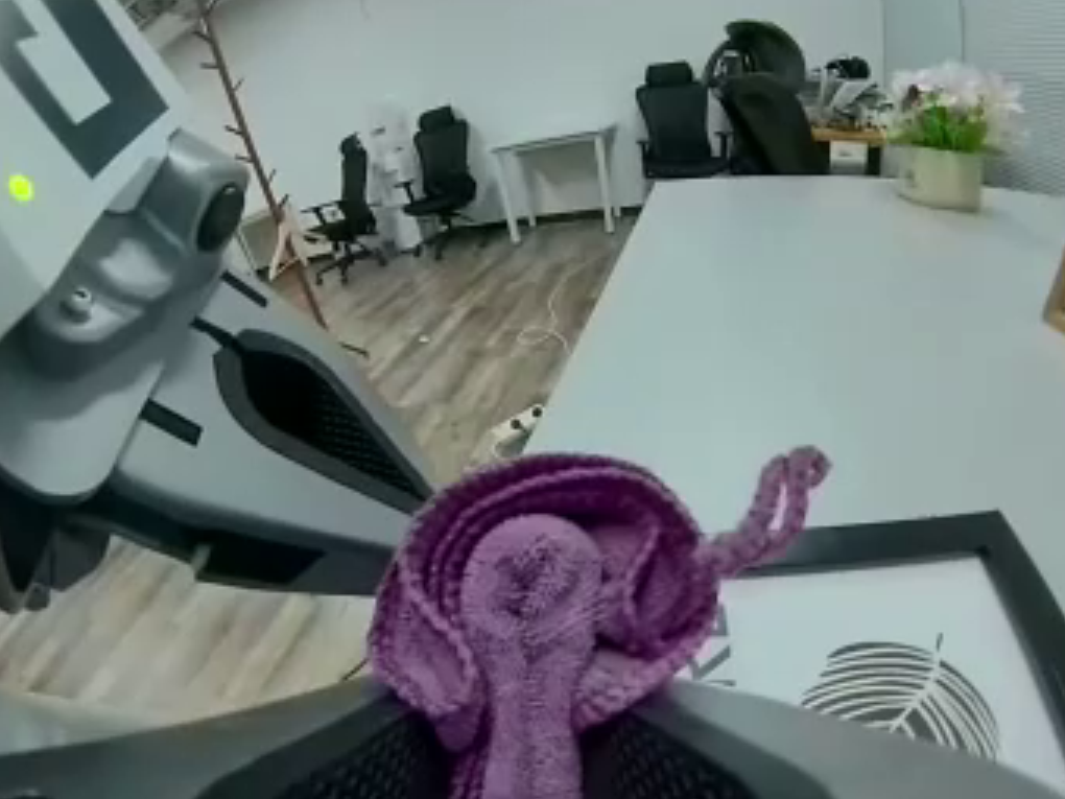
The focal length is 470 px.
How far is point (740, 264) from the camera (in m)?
0.38
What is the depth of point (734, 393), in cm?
23.1
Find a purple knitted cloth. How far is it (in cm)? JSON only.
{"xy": [549, 587], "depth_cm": 9.1}
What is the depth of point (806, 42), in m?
2.21
